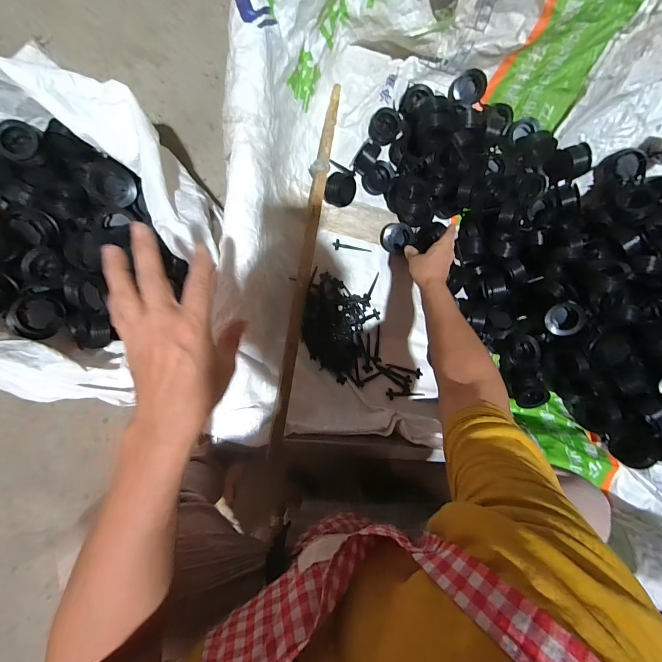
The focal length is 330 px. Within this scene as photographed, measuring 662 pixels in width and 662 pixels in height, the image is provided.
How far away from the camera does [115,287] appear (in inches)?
9.95

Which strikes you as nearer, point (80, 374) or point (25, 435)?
point (80, 374)

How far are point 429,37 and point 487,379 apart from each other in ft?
1.993

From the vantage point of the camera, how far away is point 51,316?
1.632 ft

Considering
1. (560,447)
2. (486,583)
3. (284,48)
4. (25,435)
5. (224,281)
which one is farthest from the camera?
(25,435)

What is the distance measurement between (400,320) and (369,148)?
34.3 cm

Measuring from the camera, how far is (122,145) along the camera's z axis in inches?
19.12

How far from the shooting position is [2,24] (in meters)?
0.612

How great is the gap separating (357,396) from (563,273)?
1.425 feet

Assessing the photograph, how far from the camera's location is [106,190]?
504 mm

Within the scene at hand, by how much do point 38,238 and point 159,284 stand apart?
0.400 m

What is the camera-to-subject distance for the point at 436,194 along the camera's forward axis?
2.109 feet

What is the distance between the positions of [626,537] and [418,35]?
86.6 cm

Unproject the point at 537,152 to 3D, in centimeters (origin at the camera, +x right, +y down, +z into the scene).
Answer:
(41.0, -35.4, 64.8)

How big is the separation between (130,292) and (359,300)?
46.0 cm

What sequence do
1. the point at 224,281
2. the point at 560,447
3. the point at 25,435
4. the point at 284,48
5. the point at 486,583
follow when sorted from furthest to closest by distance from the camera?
1. the point at 25,435
2. the point at 560,447
3. the point at 284,48
4. the point at 224,281
5. the point at 486,583

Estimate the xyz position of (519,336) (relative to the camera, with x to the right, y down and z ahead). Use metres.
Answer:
(0.375, 0.012, 0.650)

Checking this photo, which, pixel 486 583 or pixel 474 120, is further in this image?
pixel 474 120

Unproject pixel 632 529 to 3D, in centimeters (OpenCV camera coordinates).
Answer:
(46.3, 30.5, 50.1)

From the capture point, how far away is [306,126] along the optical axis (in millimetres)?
617

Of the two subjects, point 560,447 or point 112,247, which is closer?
point 112,247

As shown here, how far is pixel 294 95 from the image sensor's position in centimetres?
56.9

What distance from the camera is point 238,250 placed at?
1.506 feet
